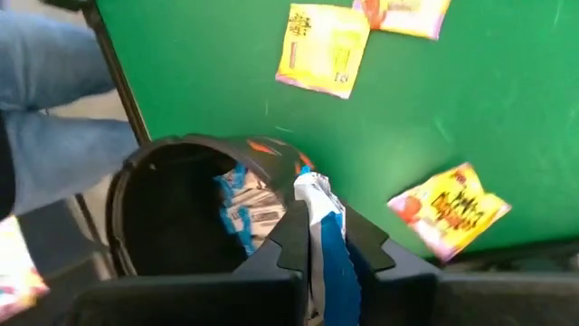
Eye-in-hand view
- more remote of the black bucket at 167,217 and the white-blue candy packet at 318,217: the black bucket
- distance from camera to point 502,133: 25 cm
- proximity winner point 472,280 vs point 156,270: point 472,280
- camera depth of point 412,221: 28 cm
